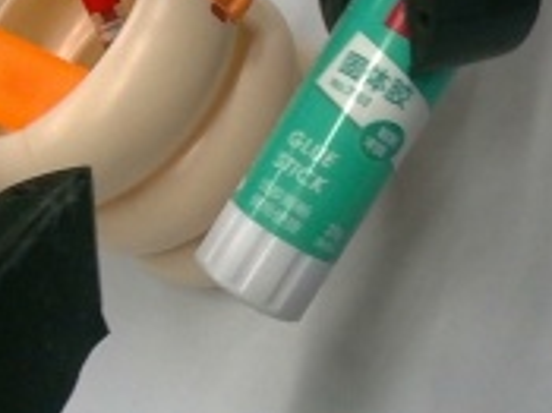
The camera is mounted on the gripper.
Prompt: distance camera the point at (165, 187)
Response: About 7.8 inches

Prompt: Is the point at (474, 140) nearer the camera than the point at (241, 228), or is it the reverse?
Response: The point at (241, 228)

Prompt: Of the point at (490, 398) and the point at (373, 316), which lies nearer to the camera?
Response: The point at (490, 398)

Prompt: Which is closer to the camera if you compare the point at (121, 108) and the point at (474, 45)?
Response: The point at (474, 45)

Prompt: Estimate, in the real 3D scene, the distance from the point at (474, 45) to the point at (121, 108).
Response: About 3.7 inches

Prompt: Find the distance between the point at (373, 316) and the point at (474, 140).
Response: About 2.6 inches

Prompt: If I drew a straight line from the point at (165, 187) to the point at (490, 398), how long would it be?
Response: About 4.2 inches

